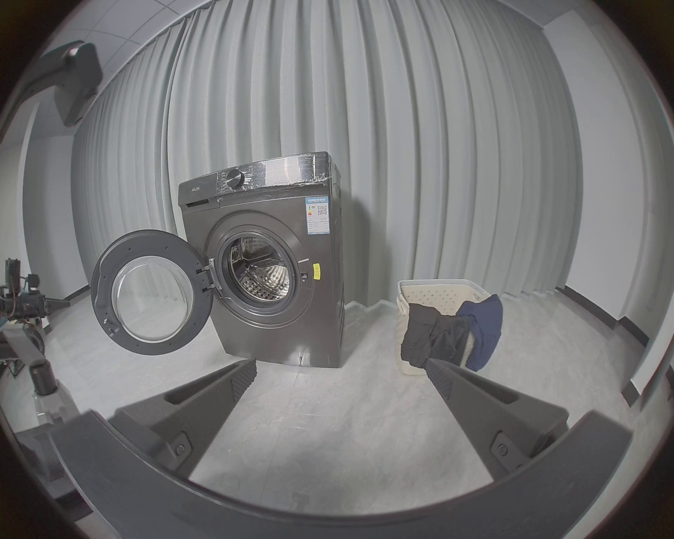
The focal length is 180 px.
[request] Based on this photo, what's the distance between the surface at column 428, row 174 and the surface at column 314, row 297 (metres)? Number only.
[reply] 0.943
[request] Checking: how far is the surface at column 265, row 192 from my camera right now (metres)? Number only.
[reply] 0.506
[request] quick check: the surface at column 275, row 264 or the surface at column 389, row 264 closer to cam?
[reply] surface at column 275, row 264
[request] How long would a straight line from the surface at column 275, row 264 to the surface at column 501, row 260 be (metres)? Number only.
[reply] 1.527
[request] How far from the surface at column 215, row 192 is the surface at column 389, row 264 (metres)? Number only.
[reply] 1.025
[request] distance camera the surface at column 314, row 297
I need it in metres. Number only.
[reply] 0.621
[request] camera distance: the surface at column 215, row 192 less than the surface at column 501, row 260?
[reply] yes
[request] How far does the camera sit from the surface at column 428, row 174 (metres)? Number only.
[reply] 0.933
